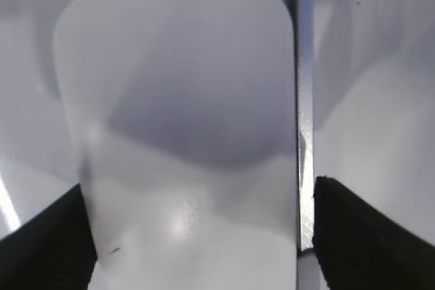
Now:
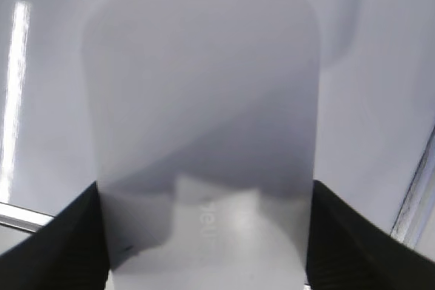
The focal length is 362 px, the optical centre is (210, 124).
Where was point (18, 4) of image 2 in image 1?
out of view
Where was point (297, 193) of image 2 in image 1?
moved
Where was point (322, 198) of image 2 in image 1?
on the gripper
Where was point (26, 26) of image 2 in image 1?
out of view
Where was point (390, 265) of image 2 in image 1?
on the gripper
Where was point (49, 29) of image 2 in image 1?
out of view
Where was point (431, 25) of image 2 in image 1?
out of view
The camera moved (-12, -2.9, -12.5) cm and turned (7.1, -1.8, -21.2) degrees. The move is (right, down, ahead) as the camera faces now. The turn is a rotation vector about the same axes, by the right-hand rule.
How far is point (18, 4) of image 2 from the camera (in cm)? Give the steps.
Same point in image 1: out of view, so can't triangulate
Estimated depth: about 24.8 cm
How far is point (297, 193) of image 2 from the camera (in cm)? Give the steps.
Same point in image 1: it moved, so can't triangulate
Estimated depth: about 10.5 cm
